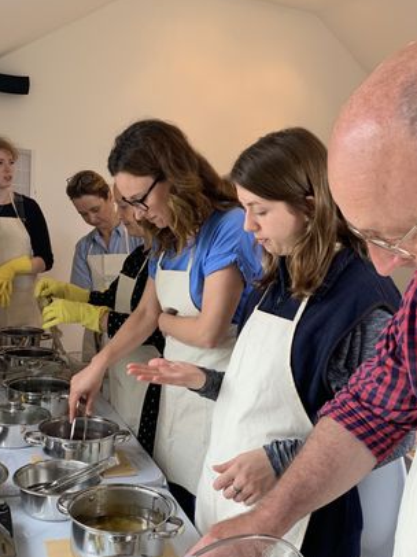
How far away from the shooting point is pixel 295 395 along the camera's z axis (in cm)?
132

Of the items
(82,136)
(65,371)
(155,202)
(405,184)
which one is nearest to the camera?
(405,184)

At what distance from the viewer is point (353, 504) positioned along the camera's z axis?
132cm

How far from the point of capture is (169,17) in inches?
167

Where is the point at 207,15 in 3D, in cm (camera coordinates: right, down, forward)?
(0, -167, 438)

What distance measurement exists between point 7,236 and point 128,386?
1.36m

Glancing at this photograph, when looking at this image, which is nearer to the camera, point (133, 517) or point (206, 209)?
point (133, 517)

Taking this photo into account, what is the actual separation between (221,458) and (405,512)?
62 cm

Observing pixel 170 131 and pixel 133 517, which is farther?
pixel 170 131

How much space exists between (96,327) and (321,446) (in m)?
1.50

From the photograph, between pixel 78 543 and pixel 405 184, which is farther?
pixel 78 543

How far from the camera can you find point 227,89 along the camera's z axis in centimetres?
449

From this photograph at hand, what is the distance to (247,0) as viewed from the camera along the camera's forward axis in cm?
448

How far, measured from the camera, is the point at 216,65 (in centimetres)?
444

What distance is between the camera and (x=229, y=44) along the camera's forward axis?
4.46 meters

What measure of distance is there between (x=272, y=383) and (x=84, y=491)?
1.40 feet

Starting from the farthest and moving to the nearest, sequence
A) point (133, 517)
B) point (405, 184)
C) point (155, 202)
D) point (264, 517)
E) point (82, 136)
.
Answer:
point (82, 136) > point (155, 202) > point (133, 517) > point (264, 517) > point (405, 184)

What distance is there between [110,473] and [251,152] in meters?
0.78

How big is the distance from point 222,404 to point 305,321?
31 centimetres

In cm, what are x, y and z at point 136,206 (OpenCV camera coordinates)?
(-19, -19, 175)

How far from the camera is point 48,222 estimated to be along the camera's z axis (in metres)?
4.09

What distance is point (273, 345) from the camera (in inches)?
53.6

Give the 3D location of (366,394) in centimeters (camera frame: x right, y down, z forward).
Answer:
(25, 18, 102)
